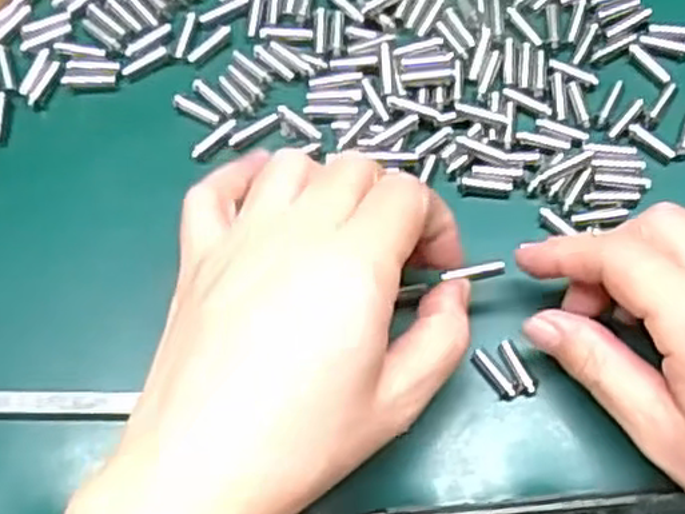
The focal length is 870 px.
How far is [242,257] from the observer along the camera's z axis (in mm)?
264

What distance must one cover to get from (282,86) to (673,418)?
199 mm

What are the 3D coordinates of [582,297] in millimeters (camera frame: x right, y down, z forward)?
(83, 14, 293)

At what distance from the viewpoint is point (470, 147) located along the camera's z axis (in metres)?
0.34

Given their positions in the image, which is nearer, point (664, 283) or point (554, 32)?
point (664, 283)

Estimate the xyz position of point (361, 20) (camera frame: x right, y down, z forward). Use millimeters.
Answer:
(9, -95, 365)

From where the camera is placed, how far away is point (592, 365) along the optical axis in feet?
0.89

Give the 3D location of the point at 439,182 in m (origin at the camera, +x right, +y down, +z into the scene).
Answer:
(0.038, -0.028, 0.338)

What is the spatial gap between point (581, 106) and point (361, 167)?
11.1 centimetres

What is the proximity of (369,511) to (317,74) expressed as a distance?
17.2cm

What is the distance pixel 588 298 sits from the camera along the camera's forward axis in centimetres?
29.2

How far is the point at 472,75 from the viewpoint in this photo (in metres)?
0.35

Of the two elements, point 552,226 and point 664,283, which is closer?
point 664,283

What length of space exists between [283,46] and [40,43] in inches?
3.83

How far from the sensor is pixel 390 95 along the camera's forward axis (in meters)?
0.35

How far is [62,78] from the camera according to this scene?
36.9 centimetres

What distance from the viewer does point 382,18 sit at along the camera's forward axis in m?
0.36

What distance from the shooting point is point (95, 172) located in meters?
0.36

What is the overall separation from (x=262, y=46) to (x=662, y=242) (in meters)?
0.18

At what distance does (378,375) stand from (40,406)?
13.4 cm
